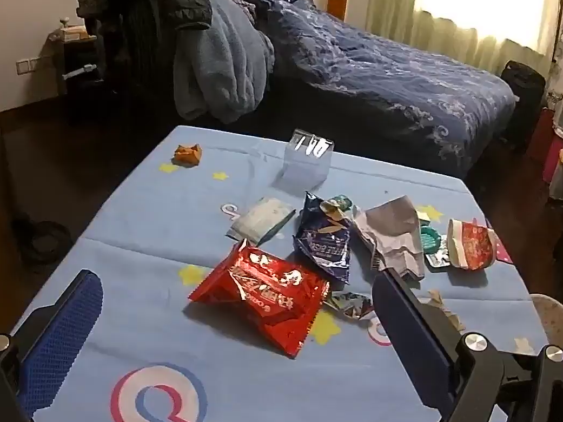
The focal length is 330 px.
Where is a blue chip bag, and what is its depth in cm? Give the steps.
Pixel: (323, 233)
Edge pixels: (297, 229), (348, 244)
Size in pixels = √((348 - 297)² + (244 - 229)²) = 53 px
Real size ≈ 6.2 cm
Distance = focal length × real size / size in pixels = 330 × 6.2 / 53 = 38.6 cm
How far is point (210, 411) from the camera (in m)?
0.202
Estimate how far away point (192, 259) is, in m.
0.338
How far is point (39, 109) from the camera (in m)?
1.892
